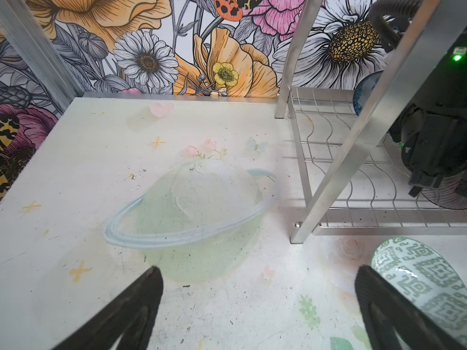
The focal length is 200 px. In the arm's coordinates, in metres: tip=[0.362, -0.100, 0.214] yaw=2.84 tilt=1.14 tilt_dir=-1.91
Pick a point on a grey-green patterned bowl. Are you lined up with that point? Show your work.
Grey-green patterned bowl: pixel (421, 275)
Spot straight below the gripper: (245, 315)
Error right in the image ≈ 0.238 m
Error up in the image ≈ 0.039 m
Image right, in the arm's axes = (cos(yaw), sin(yaw)) = (cos(2.84), sin(2.84)) = (-0.955, 0.297)
Image up, in the arm's axes = (-sin(yaw), cos(yaw)) = (-0.297, -0.955)
Move = error right · image right + error up · image up = 0.238 · (-0.955, 0.297) + 0.039 · (-0.297, -0.955) = (-0.239, 0.033) m
Target = tip + move = (0.362, -0.100) + (-0.239, 0.033) = (0.123, -0.067) m
Distance to move = √((-0.239)² + 0.033²) = 0.241 m
Lined up (within 0.02 m)? 0.241 ≥ 0.02, so no
